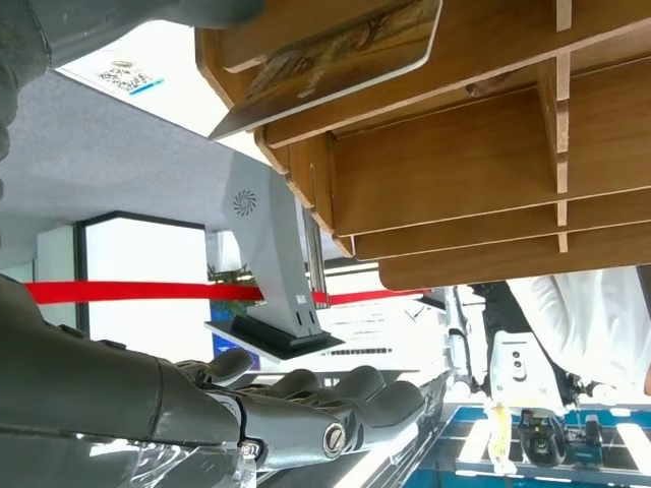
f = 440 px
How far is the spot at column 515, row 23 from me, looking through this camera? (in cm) Around 13.7 cm.
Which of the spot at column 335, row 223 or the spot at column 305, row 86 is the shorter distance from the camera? The closer one is the spot at column 305, row 86.
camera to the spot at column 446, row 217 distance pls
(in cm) 20.7 cm, roughly.
